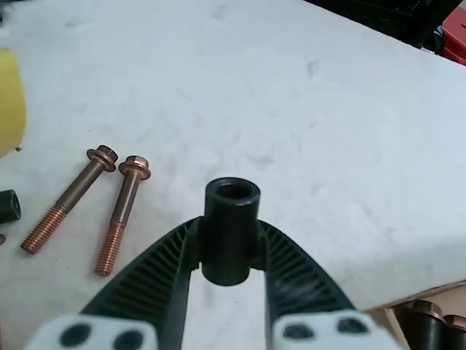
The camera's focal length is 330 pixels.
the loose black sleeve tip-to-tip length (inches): 1.7
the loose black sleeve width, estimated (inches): 0.9
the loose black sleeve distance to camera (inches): 4.6
